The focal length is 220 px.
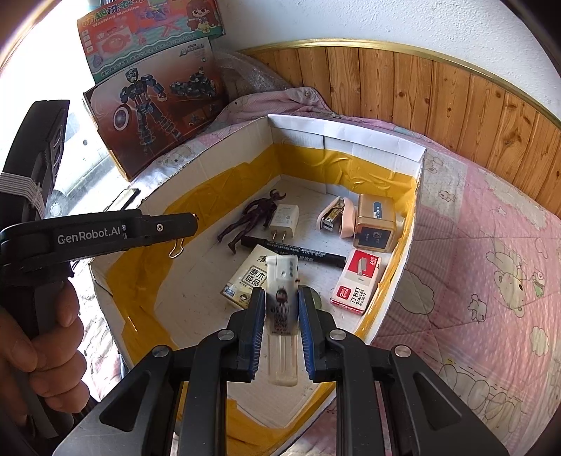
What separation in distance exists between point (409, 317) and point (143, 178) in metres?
0.658

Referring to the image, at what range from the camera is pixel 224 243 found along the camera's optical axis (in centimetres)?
29.9

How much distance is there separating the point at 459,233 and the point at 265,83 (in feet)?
2.046

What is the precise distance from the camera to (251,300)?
4.22 inches

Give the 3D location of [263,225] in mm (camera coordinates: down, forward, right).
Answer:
(-17, 302, -24)

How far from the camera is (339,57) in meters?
0.389

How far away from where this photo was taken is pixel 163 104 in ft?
1.613

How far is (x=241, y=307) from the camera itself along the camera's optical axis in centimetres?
21.2

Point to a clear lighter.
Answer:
(282, 309)

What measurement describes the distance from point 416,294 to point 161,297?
319mm

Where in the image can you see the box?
[414, 193]

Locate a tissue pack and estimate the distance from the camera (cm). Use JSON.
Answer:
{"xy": [249, 276], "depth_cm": 22.7}

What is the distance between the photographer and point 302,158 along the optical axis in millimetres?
305

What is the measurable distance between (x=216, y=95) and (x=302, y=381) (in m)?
0.803

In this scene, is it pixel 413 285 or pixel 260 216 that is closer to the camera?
pixel 413 285

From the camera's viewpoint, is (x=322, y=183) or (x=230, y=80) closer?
(x=322, y=183)

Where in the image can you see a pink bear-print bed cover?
(491, 263)

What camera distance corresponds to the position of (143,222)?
96 mm

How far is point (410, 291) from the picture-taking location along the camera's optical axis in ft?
0.684

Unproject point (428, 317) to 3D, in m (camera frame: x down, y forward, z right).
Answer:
(0.087, 0.184, 0.162)
